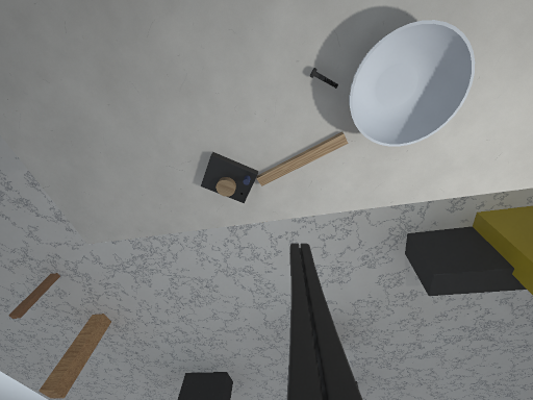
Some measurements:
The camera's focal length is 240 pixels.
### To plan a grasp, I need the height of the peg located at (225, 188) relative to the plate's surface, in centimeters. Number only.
1.0

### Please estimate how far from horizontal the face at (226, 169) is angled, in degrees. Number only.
1

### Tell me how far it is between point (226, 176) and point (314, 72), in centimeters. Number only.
19.3

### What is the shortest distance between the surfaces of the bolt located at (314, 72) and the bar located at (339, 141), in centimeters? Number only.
6.1

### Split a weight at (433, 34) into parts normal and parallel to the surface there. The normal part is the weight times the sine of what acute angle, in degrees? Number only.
30

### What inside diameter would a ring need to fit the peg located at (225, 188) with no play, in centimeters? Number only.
3.0

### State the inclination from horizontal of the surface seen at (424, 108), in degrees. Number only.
42

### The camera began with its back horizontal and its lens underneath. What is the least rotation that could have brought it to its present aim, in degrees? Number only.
33

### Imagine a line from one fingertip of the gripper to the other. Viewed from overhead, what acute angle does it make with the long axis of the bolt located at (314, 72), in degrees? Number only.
25

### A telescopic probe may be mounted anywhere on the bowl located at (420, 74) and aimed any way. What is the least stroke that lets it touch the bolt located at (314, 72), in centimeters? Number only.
2.1

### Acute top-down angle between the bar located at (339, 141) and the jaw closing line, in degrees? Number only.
32

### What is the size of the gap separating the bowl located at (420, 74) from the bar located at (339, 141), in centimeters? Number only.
2.7

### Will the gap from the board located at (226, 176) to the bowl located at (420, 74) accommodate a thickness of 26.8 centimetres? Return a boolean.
false

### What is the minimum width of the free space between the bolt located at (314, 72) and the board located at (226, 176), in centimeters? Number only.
15.4

